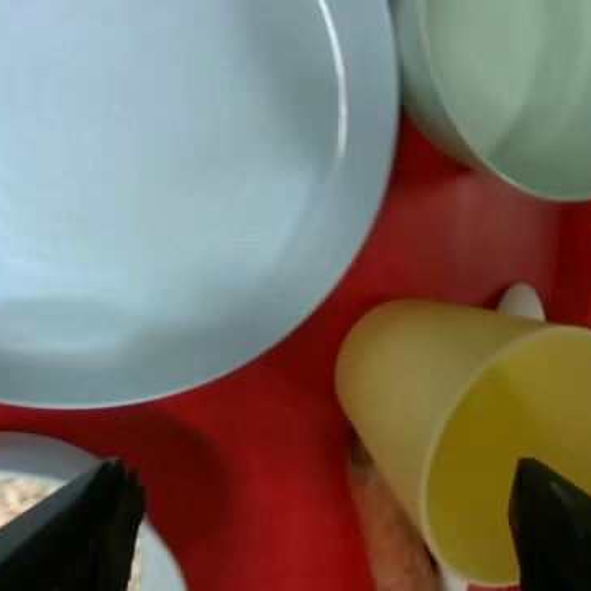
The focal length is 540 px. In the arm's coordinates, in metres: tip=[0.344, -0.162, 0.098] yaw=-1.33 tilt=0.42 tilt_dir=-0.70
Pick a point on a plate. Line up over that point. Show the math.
Plate: pixel (97, 166)
Spot straight below the gripper: (229, 345)
Gap right in the image ≈ -0.037 m
Gap up in the image ≈ 0.058 m
Image right, in the arm's axes = (cos(yaw), sin(yaw)) = (cos(-1.33), sin(-1.33)) = (0.238, -0.971)
Image up, in the arm's axes = (-sin(yaw), cos(yaw)) = (0.971, 0.238)
Move = gap right * image right + gap up * image up = -0.037 * (0.238, -0.971) + 0.058 * (0.971, 0.238) = (0.048, 0.050) m
Target = tip + move = (0.344, -0.162) + (0.048, 0.050) = (0.392, -0.112) m
Distance to move = sqrt(0.048^2 + 0.050^2) = 0.069 m
Lined up before the move (within 0.02 m)? 0.069 >= 0.02, so no
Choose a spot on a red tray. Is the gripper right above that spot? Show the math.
Red tray: pixel (235, 445)
Spot straight below the gripper: (229, 345)
Gap right in the image ≈ 0.004 m
Gap up in the image ≈ -0.047 m
Image right, in the arm's axes = (cos(yaw), sin(yaw)) = (cos(-1.33), sin(-1.33)) = (0.238, -0.971)
Image up, in the arm's axes = (-sin(yaw), cos(yaw)) = (0.971, 0.238)
Move = gap right * image right + gap up * image up = 0.004 * (0.238, -0.971) + (-0.047) * (0.971, 0.238) = (-0.045, -0.015) m
Target = tip + move = (0.344, -0.162) + (-0.045, -0.015) = (0.299, -0.177) m
Distance to move = sqrt((-0.045)^2 + (-0.015)^2) = 0.047 m
Lined up (within 0.02 m)? 0.047 >= 0.02, so no
